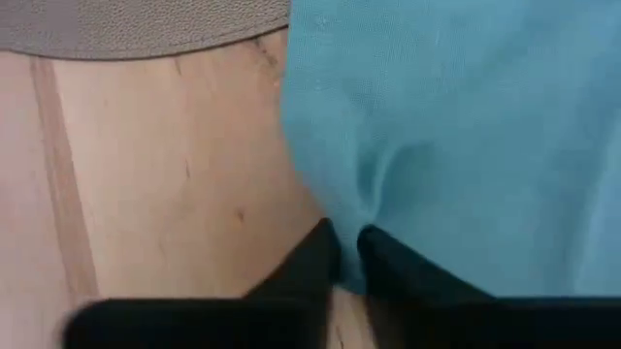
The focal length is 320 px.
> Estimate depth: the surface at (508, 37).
9.8 centimeters
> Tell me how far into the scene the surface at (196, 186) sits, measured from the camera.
9.9 centimeters
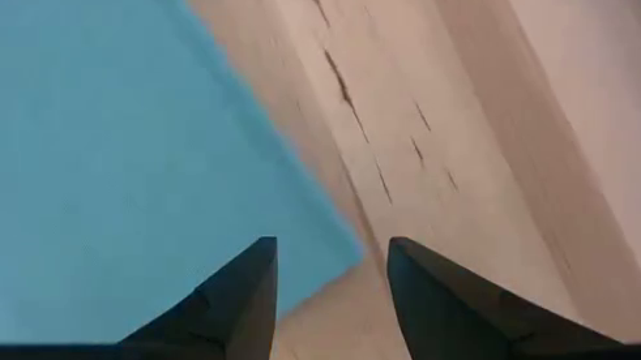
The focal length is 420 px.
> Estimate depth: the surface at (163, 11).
16.8 centimeters
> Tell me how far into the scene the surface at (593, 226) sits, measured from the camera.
17.0 centimeters
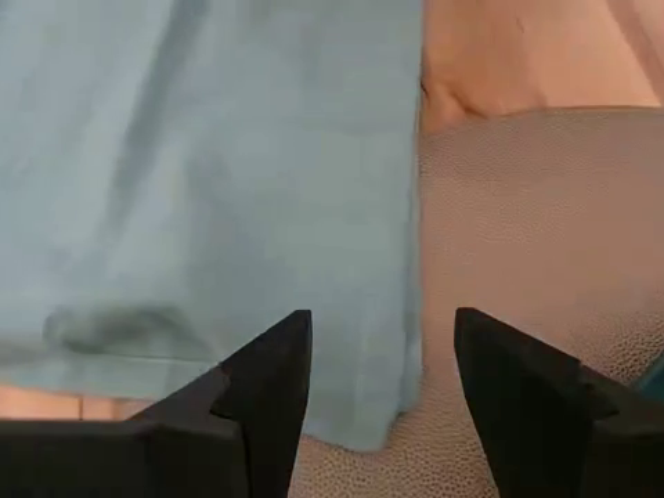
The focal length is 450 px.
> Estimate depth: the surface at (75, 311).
16.8 centimeters
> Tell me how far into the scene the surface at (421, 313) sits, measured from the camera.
15.6 centimeters
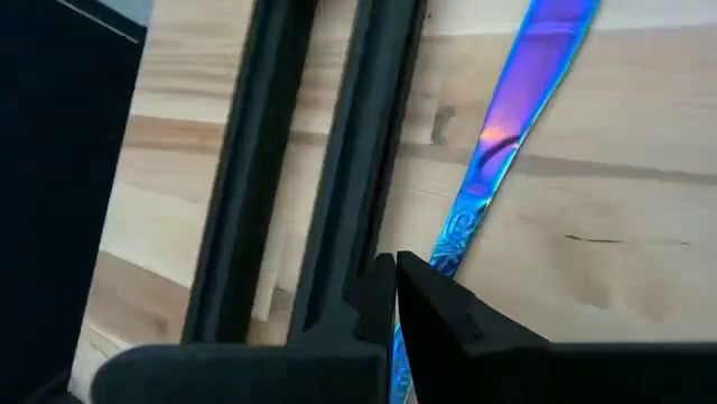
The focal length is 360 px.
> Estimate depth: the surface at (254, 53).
16.6 centimeters
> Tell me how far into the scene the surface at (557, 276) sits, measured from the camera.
11.2 centimeters
